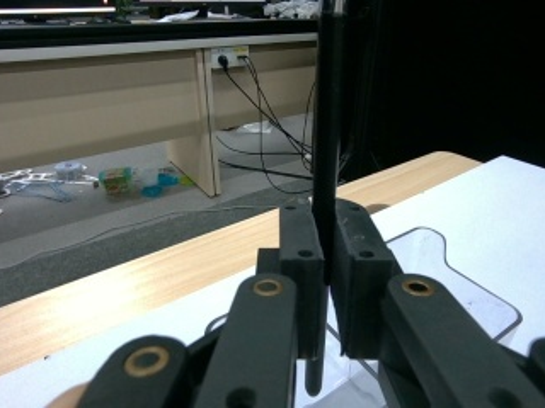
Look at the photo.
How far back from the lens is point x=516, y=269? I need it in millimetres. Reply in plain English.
Measured from the camera, point x=516, y=269 is 313 mm away.

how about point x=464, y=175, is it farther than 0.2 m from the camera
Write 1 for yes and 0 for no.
1

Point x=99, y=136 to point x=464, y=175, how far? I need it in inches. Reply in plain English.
The Euclidean distance from point x=99, y=136 to point x=464, y=175 measures 50.7 in.

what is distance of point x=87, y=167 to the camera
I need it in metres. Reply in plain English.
Point x=87, y=167 appears at a camera distance of 2.113 m.

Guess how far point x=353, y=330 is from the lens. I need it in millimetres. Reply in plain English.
In this image, the depth of point x=353, y=330 is roughly 82 mm.

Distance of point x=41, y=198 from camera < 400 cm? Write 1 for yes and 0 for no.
1

